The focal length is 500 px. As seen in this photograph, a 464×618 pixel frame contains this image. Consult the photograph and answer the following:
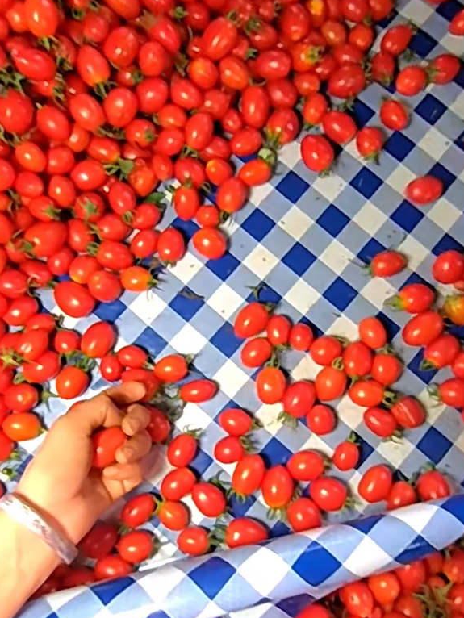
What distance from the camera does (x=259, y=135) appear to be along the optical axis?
0.472m

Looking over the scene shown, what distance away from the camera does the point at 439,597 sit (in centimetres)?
38.3

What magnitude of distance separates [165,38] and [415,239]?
279 millimetres

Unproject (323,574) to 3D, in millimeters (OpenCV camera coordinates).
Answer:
(61, 175, 325)

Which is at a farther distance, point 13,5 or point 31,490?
point 13,5

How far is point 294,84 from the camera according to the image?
48.0cm

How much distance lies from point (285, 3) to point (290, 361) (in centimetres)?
32.7

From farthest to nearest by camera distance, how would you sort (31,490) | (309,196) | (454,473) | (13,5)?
(309,196) > (454,473) > (13,5) > (31,490)

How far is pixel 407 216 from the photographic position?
47.3 cm

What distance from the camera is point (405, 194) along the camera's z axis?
1.531ft

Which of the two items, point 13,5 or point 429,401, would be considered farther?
point 429,401

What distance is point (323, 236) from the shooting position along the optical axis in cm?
46.6

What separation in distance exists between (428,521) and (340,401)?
12.6cm

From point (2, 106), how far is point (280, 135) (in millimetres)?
232

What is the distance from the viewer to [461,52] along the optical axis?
50.7cm

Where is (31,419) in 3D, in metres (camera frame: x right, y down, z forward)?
(-0.172, 0.095, 0.427)

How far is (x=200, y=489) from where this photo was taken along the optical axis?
0.413 metres

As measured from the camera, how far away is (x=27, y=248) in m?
0.416

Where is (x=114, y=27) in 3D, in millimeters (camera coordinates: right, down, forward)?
(-98, -233, 426)

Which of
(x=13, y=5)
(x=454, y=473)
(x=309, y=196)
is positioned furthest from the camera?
(x=309, y=196)

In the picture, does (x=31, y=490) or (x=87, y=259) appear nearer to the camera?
(x=31, y=490)

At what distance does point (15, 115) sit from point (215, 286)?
0.210 metres

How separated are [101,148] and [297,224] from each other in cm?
18.8
